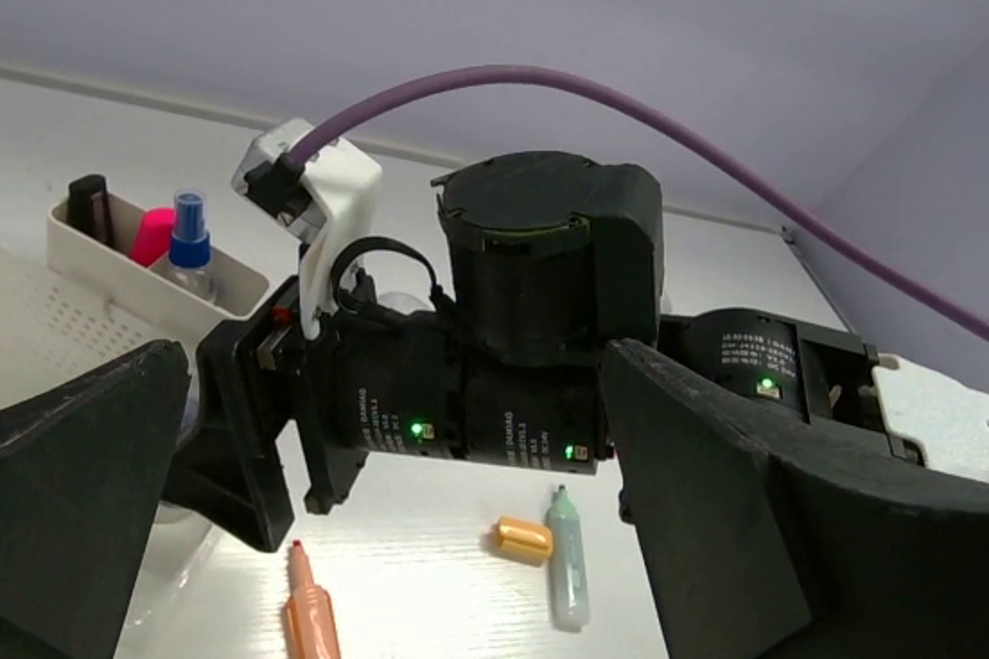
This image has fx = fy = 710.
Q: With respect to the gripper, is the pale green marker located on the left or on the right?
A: right
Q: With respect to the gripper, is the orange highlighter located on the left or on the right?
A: left
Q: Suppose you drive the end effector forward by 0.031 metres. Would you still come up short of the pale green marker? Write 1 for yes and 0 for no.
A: 1
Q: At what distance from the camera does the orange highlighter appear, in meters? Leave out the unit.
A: 0.398
